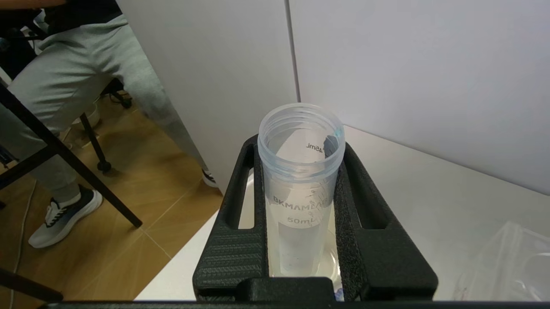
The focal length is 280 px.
The spot at pixel column 486, row 283 lies at roughly 20.3 centimetres from the camera.
Between the spot at pixel column 304, row 34 and the spot at pixel column 217, row 44, the one closer to the camera is the spot at pixel column 304, row 34.
Between the spot at pixel column 268, row 90 and the spot at pixel column 217, row 44, the distance is 10.5 centimetres.
The distance between the lens and the spot at pixel column 527, row 20 is 17.1 centimetres.
The range from the camera to the spot at pixel column 478, row 83 is 21.3 centimetres.
distance from the spot at pixel column 486, row 283 to the spot at pixel column 304, row 34 is roughly 27.0 centimetres
Looking through the camera, the spot at pixel column 290, row 70 is about 34.5 centimetres away.
Measured from the camera, the spot at pixel column 268, row 90 is 41.0 centimetres away.
